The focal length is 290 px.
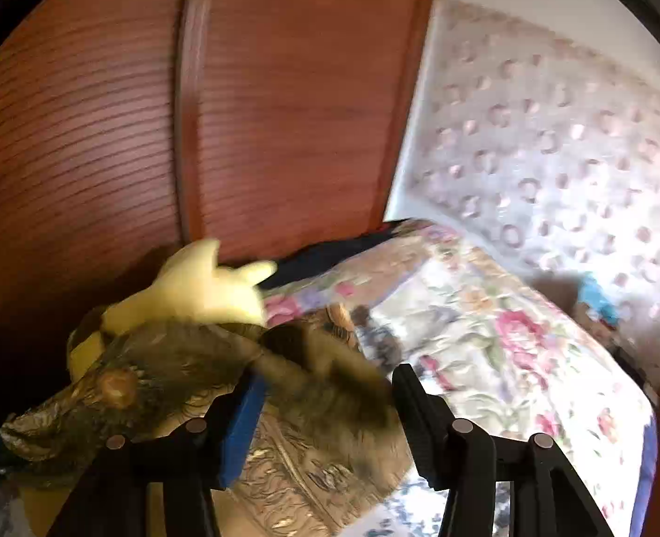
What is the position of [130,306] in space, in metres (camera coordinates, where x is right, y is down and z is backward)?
(-0.291, 0.048, -0.347)

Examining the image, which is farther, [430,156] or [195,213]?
[430,156]

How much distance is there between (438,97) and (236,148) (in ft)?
4.88

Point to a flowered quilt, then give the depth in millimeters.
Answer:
[495, 344], 667 millimeters

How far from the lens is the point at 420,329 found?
0.66 m

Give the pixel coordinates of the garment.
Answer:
(294,484)

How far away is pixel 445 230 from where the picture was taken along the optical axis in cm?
106.4

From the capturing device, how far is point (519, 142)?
1.25 meters

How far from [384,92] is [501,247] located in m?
1.23

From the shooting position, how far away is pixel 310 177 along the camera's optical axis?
0.77 metres

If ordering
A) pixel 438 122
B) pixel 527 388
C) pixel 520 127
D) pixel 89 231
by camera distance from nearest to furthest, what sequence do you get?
pixel 89 231
pixel 527 388
pixel 520 127
pixel 438 122

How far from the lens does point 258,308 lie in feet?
1.62

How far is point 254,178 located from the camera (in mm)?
648

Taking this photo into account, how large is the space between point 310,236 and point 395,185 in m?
1.27

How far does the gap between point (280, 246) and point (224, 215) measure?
0.723ft

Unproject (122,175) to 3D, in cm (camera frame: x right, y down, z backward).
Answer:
(-40.3, -19.6, -44.2)

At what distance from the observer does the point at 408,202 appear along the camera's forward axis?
1.93 meters

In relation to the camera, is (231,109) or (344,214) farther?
(344,214)

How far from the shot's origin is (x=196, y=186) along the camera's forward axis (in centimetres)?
55.1
